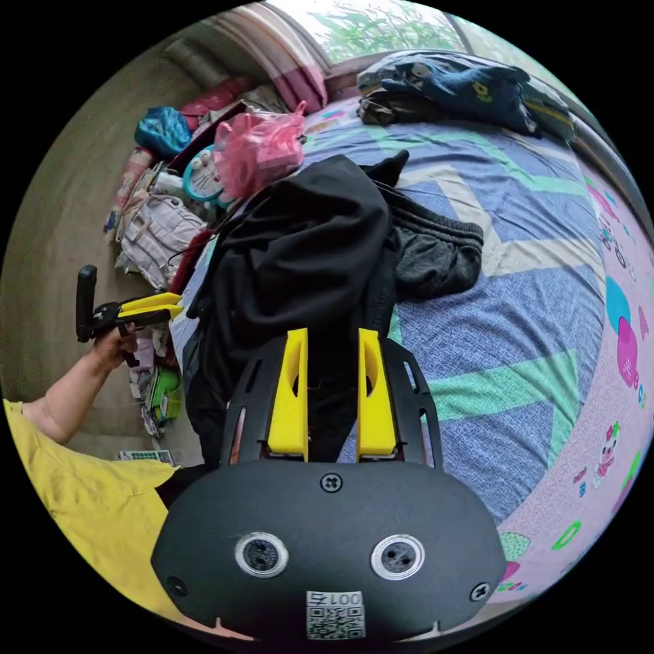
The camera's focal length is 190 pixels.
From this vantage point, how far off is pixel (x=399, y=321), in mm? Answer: approximately 215 millimeters
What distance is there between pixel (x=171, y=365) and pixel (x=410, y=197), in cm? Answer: approximately 225.6 centimeters
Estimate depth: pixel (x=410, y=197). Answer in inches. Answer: approximately 10.0 inches
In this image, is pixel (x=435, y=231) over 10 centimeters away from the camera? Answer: yes
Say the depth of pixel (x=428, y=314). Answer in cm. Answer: approximately 20.2 centimeters
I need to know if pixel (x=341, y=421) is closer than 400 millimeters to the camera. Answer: yes
